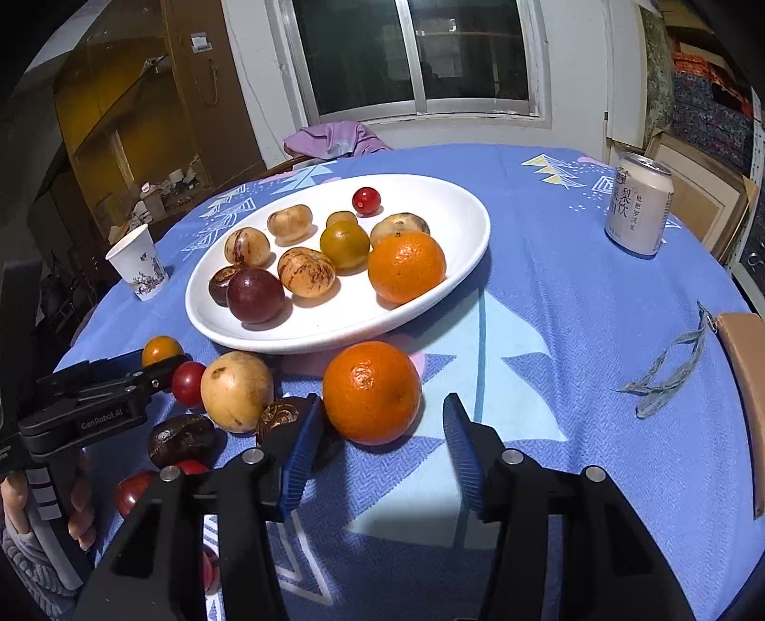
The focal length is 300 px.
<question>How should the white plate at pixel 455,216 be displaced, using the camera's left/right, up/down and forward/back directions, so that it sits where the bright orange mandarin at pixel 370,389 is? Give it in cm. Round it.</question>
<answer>left: 7 cm; down: 12 cm; back: 13 cm</answer>
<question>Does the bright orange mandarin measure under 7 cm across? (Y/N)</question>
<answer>Y</answer>
